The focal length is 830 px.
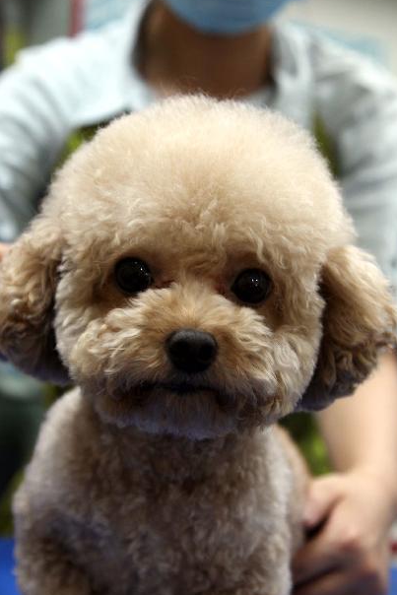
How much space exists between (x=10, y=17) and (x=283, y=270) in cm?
164

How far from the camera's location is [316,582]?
2.39 ft

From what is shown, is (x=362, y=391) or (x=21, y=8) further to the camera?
(x=21, y=8)

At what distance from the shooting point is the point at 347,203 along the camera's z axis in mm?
1050

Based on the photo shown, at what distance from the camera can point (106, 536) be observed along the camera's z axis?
1.89ft

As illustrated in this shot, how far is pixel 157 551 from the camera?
0.57m

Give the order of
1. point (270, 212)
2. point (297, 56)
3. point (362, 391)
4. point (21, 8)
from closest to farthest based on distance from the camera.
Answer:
point (270, 212)
point (362, 391)
point (297, 56)
point (21, 8)

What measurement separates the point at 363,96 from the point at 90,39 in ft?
1.28

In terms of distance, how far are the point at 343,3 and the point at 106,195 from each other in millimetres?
1996

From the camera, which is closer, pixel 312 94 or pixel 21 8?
pixel 312 94

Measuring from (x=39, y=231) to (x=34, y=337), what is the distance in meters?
0.07

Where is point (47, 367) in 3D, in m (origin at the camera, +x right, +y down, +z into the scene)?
(-0.11, 0.05, 0.59)

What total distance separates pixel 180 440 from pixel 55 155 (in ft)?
2.05

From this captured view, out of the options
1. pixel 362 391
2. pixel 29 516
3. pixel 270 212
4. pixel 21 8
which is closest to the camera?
pixel 270 212

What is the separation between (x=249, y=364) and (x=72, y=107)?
27.6 inches

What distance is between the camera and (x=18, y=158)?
1039 mm

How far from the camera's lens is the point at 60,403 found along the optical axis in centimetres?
66

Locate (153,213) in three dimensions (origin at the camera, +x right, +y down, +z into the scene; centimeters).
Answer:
(-3, -5, 50)

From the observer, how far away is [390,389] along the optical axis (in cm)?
98

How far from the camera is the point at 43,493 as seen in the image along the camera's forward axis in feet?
1.97

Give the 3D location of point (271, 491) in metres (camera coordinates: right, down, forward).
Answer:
(0.05, 0.14, 0.60)

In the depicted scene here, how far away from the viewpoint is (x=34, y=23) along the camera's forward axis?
1995 mm
